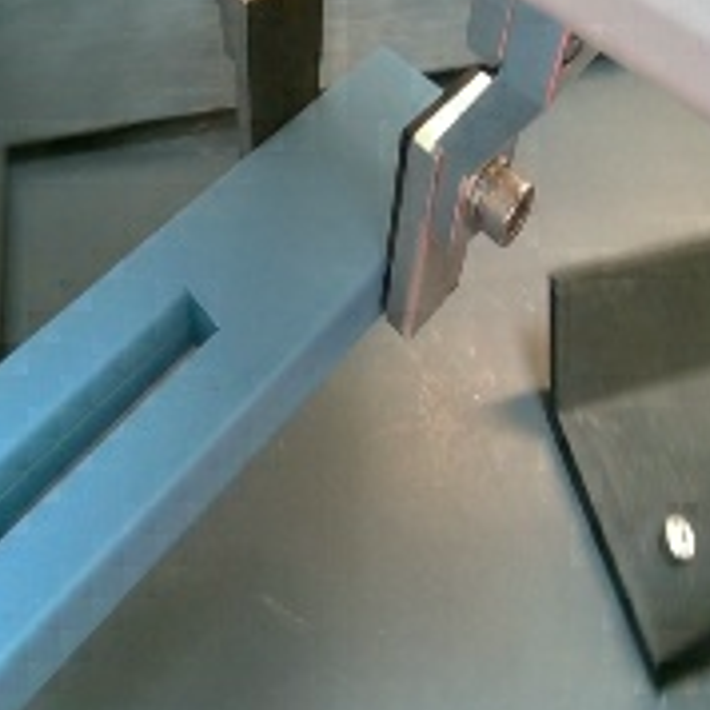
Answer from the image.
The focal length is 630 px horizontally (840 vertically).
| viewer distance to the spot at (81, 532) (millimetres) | 108 |
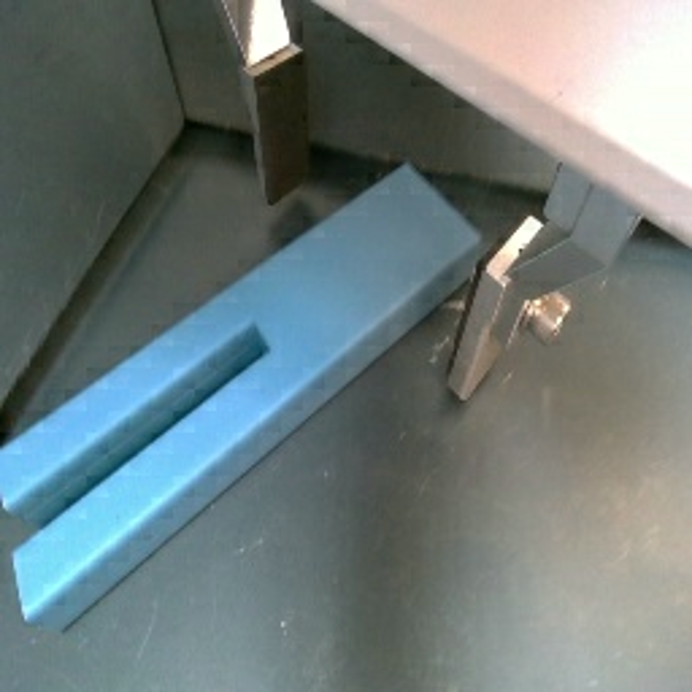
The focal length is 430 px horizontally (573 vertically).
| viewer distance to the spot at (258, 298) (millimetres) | 135 |
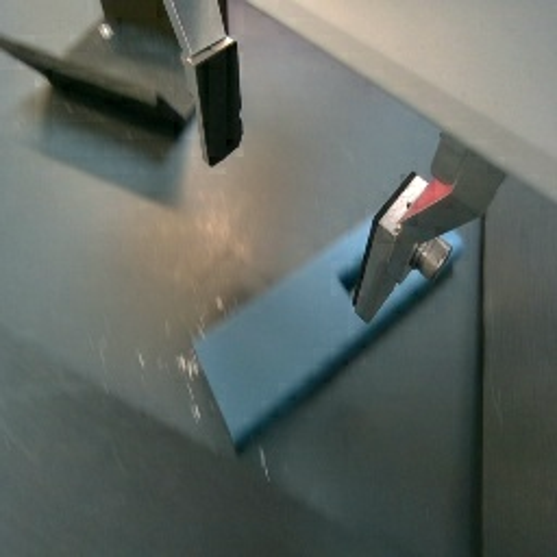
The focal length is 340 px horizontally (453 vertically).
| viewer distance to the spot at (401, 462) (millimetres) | 151 |
